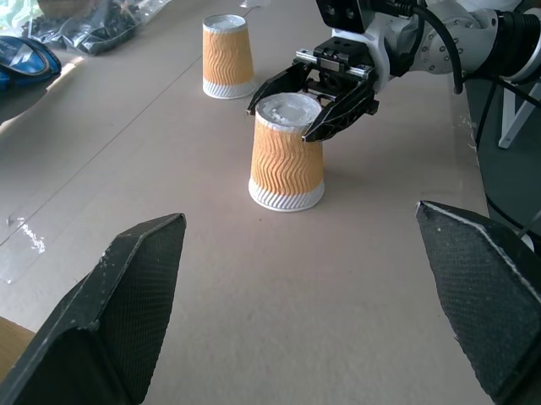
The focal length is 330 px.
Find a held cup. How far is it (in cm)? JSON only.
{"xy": [287, 156], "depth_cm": 26.5}
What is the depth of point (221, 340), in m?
0.224
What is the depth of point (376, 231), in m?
0.285
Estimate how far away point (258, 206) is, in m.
0.307
